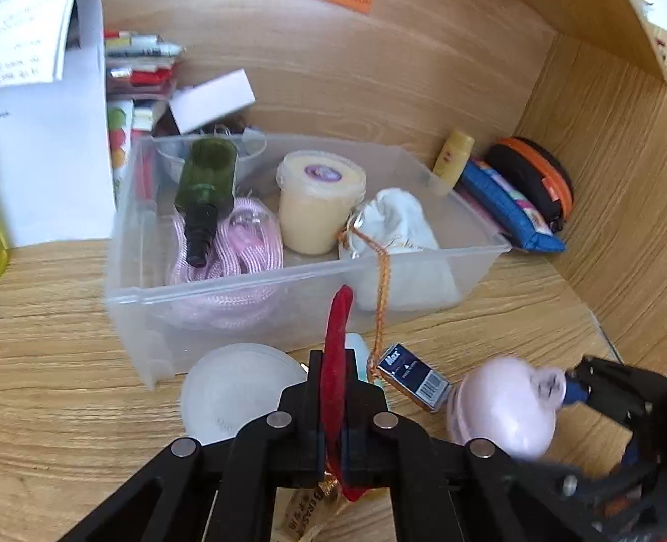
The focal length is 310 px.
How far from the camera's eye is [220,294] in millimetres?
115

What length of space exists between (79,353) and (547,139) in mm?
610

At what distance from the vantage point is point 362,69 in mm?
310

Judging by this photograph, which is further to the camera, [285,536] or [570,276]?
[570,276]

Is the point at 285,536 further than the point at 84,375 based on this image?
No

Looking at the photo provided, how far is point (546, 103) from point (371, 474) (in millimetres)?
551

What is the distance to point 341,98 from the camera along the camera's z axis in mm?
329

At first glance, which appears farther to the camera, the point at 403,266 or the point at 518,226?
the point at 518,226

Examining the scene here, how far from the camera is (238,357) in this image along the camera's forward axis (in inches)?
5.48

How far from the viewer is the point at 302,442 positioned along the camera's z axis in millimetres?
73

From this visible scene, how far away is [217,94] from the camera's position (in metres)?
0.22

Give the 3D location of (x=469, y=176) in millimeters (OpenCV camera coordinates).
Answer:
(192, -135, 396)

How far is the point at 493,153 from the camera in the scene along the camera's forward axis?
414 mm

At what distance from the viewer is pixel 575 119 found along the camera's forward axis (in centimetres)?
31.8

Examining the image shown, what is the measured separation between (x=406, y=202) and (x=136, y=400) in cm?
23.1

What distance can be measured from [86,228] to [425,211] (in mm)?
308

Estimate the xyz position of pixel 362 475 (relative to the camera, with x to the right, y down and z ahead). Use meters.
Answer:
(0.007, 0.050, 0.064)

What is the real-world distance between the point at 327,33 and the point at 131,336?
0.34m

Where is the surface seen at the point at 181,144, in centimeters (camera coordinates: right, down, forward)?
(-11.8, -9.9, 20.6)

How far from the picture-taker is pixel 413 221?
0.23 metres

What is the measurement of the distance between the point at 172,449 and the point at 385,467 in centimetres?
5.4

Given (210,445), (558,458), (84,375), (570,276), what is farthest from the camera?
(570,276)

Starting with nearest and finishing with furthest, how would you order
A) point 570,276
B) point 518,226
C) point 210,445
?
point 210,445, point 518,226, point 570,276
